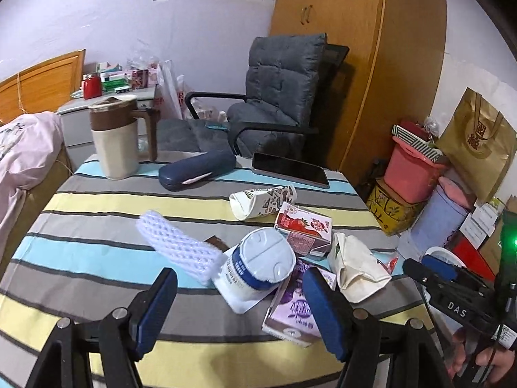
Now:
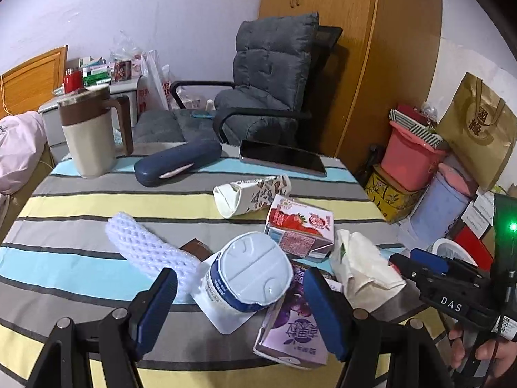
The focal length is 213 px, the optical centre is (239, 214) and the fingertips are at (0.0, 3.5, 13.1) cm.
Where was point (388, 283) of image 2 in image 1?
[376, 276]
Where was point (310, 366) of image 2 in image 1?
[310, 340]
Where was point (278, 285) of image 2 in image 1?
[284, 268]
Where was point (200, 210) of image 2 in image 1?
[217, 213]
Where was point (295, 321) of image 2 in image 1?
[297, 300]
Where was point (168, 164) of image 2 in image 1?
[189, 172]
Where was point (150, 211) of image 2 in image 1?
[173, 211]
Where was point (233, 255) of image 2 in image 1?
[251, 244]
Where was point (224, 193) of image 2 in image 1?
[239, 199]
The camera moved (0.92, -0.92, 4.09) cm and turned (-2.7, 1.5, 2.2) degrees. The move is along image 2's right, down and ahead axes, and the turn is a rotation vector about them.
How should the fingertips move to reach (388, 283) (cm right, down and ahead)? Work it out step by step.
Match in image 1: (376, 276)
Lens distortion: too large to triangulate
Depth ≈ 14.3 cm
Right of the camera ≈ 12.9 cm
Down from the camera ≈ 6.0 cm
Offset = (right, down, depth) - fingertips = (12.9, 6.0, 14.3) - (0.0, 3.5, 13.1) = (12.9, 2.5, 1.2) cm
Between the fingers? no
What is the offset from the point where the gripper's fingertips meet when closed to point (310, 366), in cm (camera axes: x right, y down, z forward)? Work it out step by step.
Match in image 1: (310, 340)
Lens distortion: too large to triangulate
Depth ≈ 11.2 cm
Right of the camera ≈ 4.9 cm
Down from the camera ≈ 10.4 cm
Offset = (right, down, depth) - fingertips = (4.9, 10.4, 11.2) - (0.0, 3.5, 13.1) = (4.9, 6.9, -1.9) cm
Between the fingers? no
